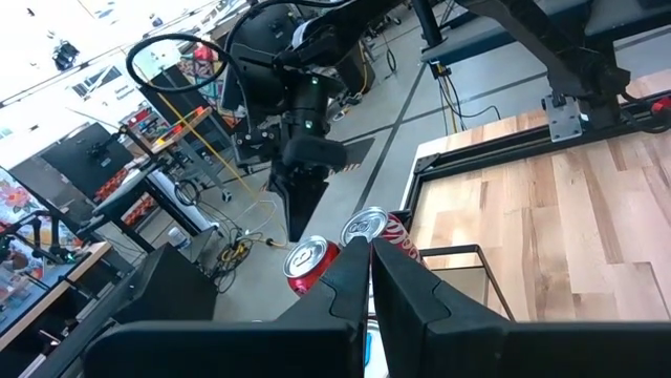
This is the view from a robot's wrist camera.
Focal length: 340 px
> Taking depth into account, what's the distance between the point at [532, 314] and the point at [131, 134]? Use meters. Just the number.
3.39
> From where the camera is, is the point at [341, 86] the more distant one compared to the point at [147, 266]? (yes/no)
no
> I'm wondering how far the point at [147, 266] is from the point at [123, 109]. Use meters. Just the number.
3.60
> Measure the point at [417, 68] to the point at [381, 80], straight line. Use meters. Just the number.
0.60
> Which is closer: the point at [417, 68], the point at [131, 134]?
point at [131, 134]
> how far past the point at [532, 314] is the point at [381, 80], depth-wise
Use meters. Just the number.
4.33
